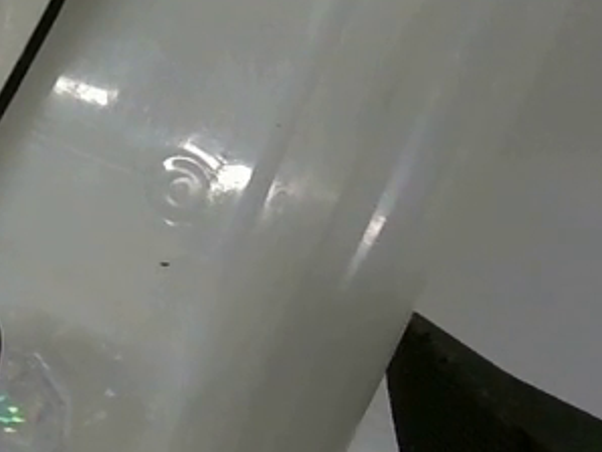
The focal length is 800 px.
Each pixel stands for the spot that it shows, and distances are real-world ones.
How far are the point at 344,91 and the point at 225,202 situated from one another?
0.163 feet

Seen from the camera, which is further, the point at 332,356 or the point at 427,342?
the point at 332,356

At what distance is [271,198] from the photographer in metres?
0.247

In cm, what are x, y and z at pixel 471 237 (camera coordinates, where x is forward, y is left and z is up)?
(25.2, -5.2, -0.3)

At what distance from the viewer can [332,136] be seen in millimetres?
246

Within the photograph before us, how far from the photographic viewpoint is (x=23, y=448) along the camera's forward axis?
0.260m

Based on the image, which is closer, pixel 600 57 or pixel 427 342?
pixel 427 342

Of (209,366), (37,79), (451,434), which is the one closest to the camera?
(451,434)

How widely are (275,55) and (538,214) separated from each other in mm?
94

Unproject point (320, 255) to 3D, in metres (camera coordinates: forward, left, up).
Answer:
(0.253, -0.006, -0.009)

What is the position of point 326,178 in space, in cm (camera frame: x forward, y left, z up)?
(24.9, -0.7, 1.5)

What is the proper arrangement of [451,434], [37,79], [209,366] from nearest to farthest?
[451,434]
[37,79]
[209,366]

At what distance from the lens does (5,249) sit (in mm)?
247

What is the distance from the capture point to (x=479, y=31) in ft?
0.796

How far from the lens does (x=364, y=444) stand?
0.865 ft

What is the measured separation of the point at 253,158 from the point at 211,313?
0.169 ft

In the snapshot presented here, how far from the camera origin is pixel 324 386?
26.1 cm

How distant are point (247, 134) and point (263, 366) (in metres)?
0.076

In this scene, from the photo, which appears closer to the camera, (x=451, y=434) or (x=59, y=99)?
(x=451, y=434)

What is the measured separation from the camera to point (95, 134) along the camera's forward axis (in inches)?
9.51

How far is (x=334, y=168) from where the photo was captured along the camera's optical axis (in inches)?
9.78

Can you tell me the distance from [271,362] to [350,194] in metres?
0.060
